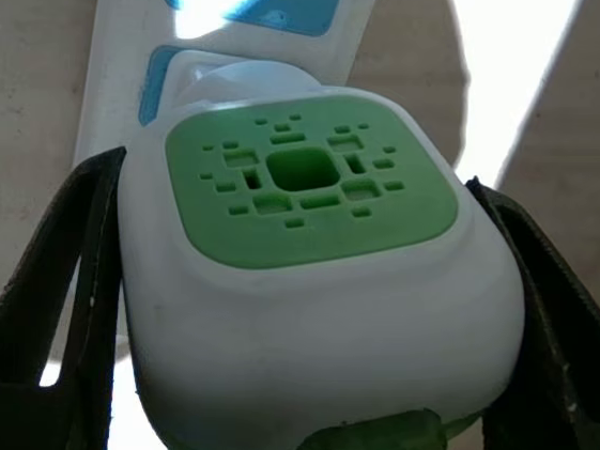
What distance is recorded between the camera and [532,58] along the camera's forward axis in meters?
0.195

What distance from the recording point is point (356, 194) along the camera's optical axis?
9.2 centimetres

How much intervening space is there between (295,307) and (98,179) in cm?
4.2

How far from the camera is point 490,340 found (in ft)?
0.272

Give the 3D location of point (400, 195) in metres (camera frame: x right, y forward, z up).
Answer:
(0.013, 0.090, 0.004)

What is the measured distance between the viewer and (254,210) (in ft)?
0.283

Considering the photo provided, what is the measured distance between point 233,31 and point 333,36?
0.082ft

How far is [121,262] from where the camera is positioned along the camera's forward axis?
0.090 meters

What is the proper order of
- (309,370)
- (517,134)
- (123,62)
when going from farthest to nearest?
1. (517,134)
2. (123,62)
3. (309,370)

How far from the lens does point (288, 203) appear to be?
88mm

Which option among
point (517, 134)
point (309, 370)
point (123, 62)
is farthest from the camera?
point (517, 134)

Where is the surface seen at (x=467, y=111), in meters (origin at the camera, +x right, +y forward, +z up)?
(0.047, 0.199, 0.032)

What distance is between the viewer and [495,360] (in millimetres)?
84

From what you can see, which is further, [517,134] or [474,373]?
[517,134]

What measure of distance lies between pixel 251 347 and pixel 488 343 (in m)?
0.028

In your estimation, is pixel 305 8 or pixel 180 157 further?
pixel 305 8

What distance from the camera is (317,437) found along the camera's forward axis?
80 mm

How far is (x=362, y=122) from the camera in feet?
0.334

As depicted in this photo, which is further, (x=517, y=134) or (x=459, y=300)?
(x=517, y=134)

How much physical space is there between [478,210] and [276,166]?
0.027m

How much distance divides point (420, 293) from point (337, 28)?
0.106 meters

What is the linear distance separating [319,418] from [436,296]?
1.9 cm

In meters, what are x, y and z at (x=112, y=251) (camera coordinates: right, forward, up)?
(-0.027, 0.096, -0.004)
